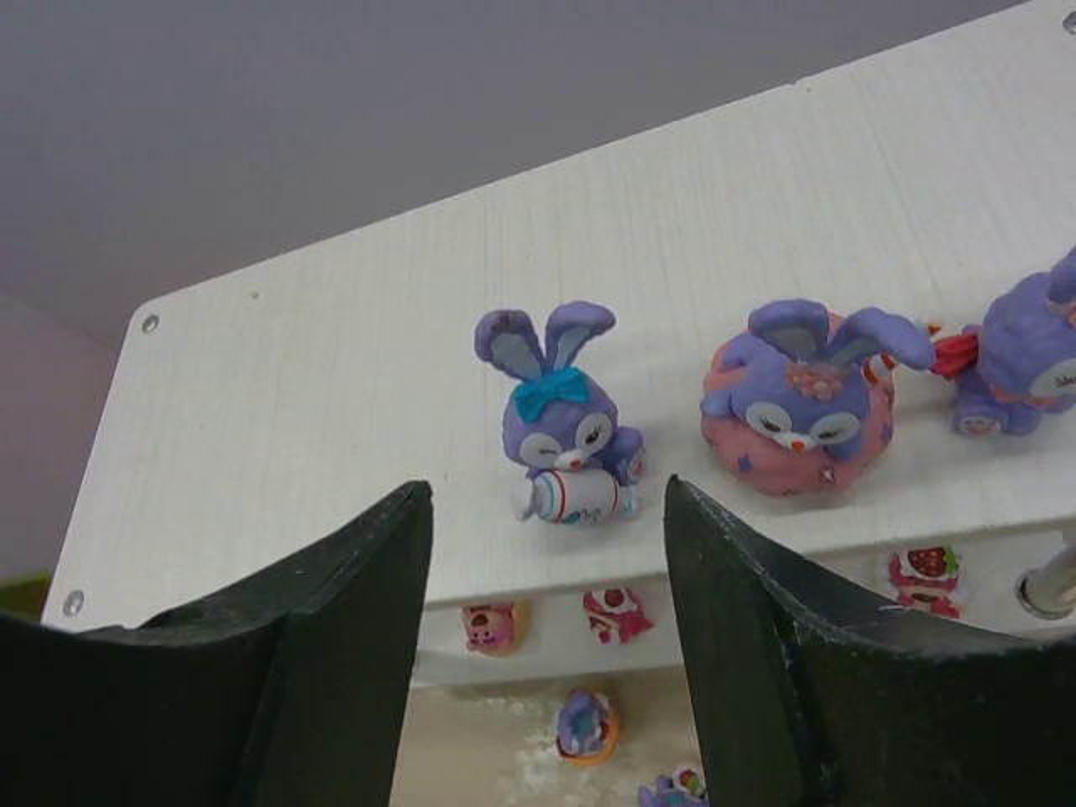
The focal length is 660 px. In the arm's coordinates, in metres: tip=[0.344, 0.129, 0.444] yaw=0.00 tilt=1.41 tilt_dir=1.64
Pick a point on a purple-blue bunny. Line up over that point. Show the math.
Purple-blue bunny: pixel (1011, 365)
Spot straight below the gripper: (642, 584)
Gap right in the picture: about 0.108 m
Gap up in the picture: about 0.032 m
Picture right, in the arm's axes = (cos(yaw), sin(yaw)) = (cos(0.00), sin(0.00)) = (1.000, 0.000)
Picture up, in the arm's axes = (-sin(yaw), cos(yaw)) = (0.000, 1.000)
Move = gap right * picture right + gap up * picture up = 0.108 * (1.000, 0.000) + 0.032 * (0.000, 1.000) = (0.108, 0.032) m
Target = tip + move = (0.344, 0.129) + (0.108, 0.032) = (0.452, 0.161) m
Length of the move = sqrt(0.108^2 + 0.032^2) = 0.113 m
Lined up before moving (within 0.02 m)? 0.113 >= 0.02, so no
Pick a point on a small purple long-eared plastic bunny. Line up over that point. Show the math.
Small purple long-eared plastic bunny: pixel (801, 394)
Spot straight below the gripper: (642, 584)
Gap right in the picture: about 0.058 m
Gap up in the picture: about 0.028 m
Picture right, in the arm's axes = (cos(yaw), sin(yaw)) = (cos(0.00), sin(0.00)) = (1.000, 0.000)
Picture up, in the arm's axes = (-sin(yaw), cos(yaw)) = (0.000, 1.000)
Move = gap right * picture right + gap up * picture up = 0.058 * (1.000, 0.000) + 0.028 * (0.000, 1.000) = (0.058, 0.028) m
Target = tip + move = (0.344, 0.129) + (0.058, 0.028) = (0.402, 0.157) m
Length of the move = sqrt(0.058^2 + 0.028^2) = 0.064 m
Lined up before moving (within 0.02 m)? 0.064 >= 0.02, so no
